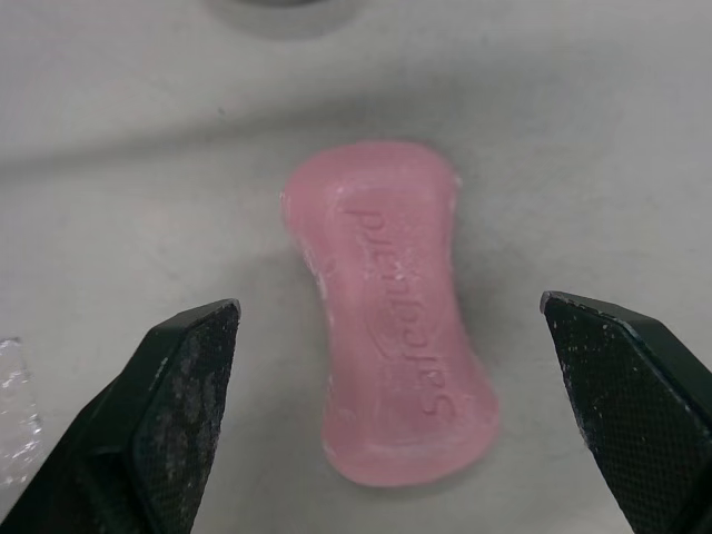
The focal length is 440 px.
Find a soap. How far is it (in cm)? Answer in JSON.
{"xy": [389, 323], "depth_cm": 10.1}
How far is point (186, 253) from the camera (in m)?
0.116
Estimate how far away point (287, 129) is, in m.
0.123
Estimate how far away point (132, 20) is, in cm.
12.2
